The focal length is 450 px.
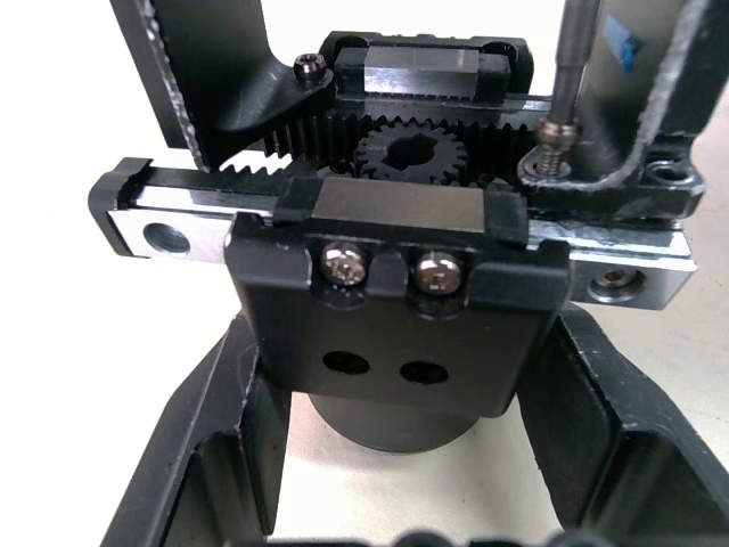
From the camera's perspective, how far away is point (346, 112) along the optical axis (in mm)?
72

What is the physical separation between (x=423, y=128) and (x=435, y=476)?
7.2cm

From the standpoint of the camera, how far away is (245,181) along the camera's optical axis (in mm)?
71

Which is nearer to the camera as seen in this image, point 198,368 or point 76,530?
point 198,368

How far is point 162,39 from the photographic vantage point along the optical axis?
0.173 ft

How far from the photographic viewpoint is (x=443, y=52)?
74 mm

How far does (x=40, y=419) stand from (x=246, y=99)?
0.316ft

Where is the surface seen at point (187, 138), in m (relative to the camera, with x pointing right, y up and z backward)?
(-0.025, 0.019, -0.063)

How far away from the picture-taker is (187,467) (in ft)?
0.177

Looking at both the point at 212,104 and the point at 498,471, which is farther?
the point at 498,471

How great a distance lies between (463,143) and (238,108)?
0.120ft

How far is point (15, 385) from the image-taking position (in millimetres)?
116

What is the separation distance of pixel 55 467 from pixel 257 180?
0.086m

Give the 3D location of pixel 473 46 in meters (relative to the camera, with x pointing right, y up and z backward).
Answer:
(0.018, 0.038, -0.075)

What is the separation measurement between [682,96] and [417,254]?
0.036 m

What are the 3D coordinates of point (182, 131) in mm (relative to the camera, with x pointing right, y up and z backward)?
(-26, 20, -63)

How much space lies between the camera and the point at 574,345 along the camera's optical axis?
2.64 inches

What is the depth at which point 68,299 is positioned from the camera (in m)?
0.133

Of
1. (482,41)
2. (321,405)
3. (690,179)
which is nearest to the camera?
(690,179)

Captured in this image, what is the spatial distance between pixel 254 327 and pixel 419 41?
0.056 meters

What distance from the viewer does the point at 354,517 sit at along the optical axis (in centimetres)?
9.2

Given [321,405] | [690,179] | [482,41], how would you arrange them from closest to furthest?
[690,179]
[482,41]
[321,405]

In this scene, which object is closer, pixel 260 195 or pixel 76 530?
pixel 260 195
